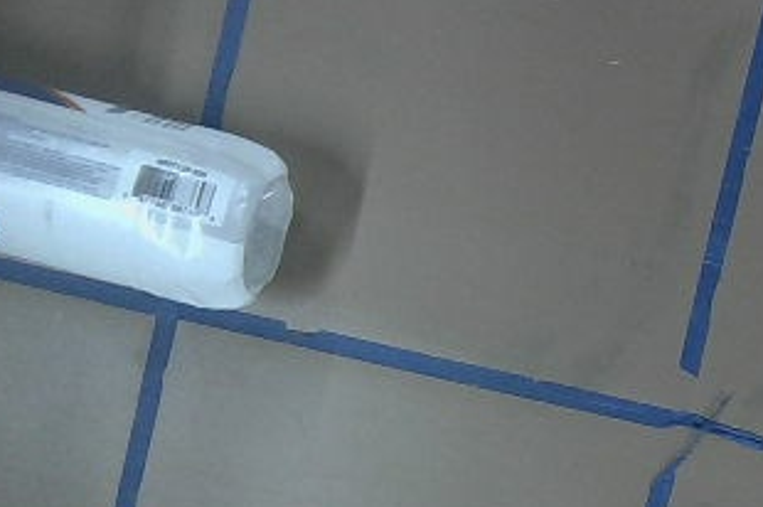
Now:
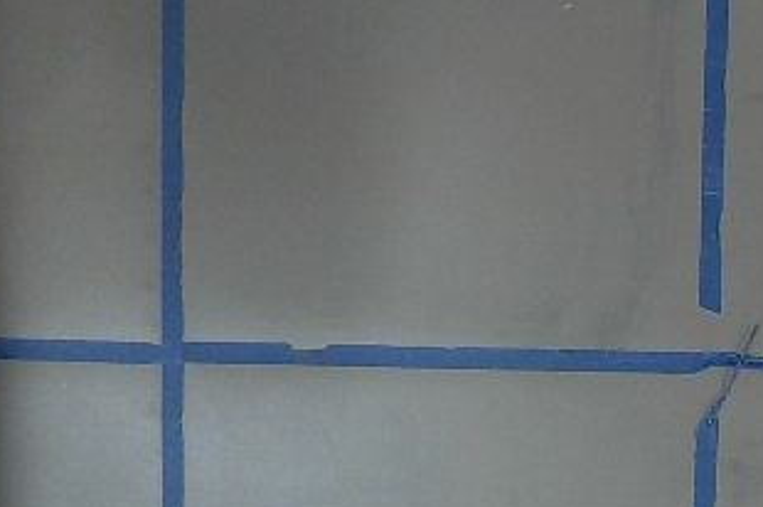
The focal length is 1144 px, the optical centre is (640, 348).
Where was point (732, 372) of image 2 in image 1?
[696, 435]
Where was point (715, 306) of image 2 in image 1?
[693, 369]
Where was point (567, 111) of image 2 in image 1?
[593, 159]
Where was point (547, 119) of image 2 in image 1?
[573, 162]
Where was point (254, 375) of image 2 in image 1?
[243, 345]
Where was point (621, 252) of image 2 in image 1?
[616, 301]
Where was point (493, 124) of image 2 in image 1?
[521, 156]
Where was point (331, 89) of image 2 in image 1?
[375, 92]
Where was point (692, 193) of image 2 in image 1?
[694, 259]
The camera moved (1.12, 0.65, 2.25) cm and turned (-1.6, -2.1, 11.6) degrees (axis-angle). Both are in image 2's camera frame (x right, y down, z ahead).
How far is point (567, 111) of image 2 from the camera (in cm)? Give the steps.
Match in image 1: (593, 159)
Lens distortion: small
With the camera's turn undone = (593, 159) rotated by (1.6, 2.1, -11.6) degrees = (594, 136)
Parallax in x = 594 − 567 = 27 px
Pixels from centre = 594 − 640 = -46 px
Depth = (focal length × move right − pixels from centre × move ahead) ÷ parallax = (1144 × 1.12 − (-46) × 2.25) ÷ 27 = (1281.28 − (-103.5)) ÷ 27 = 1384.78 ÷ 27 = 51.3 cm
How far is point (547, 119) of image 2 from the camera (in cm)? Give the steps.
Match in image 1: (573, 162)
Lens distortion: small
With the camera's turn undone = (573, 162) rotated by (1.6, 2.1, -11.6) degrees = (575, 143)
Parallax in x = 575 − 547 = 28 px
Pixels from centre = 575 − 640 = -65 px
Depth = (focal length × move right − pixels from centre × move ahead) ÷ parallax = (1144 × 1.12 − (-65) × 2.25) ÷ 28 = (1281.28 − (-146.25)) ÷ 28 = 1427.53 ÷ 28 = 51.0 cm
